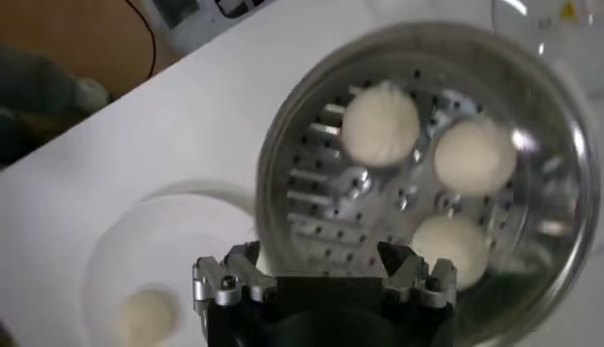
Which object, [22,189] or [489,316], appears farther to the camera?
[22,189]

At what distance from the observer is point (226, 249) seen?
1.528ft

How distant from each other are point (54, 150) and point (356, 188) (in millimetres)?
451

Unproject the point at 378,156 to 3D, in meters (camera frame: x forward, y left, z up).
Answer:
(0.295, -0.070, 0.017)

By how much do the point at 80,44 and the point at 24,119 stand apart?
0.35 meters

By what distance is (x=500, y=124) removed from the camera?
328mm

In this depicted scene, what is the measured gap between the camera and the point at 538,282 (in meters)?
0.28

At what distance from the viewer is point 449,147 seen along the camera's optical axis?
302mm

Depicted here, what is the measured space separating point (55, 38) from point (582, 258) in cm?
164.2

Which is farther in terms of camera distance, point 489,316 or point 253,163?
point 253,163

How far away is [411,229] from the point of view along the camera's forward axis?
334 millimetres

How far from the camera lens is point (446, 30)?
249 millimetres

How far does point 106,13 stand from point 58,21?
193 mm

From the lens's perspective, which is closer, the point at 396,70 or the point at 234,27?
the point at 396,70

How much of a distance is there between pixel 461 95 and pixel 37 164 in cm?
58.5

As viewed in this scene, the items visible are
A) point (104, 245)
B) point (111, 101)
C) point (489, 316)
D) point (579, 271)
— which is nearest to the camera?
point (579, 271)

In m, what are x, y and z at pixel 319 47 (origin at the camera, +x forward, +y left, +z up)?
(0.465, -0.021, 0.192)

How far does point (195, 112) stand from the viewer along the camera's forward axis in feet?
1.52

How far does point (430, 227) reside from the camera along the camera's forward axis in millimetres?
314

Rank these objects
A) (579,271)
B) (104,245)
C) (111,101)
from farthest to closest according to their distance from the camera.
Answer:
(111,101) → (104,245) → (579,271)

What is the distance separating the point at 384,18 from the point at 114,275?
0.56 m

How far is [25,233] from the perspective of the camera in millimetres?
463

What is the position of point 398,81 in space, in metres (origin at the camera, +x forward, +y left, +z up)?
(0.321, -0.097, 0.097)
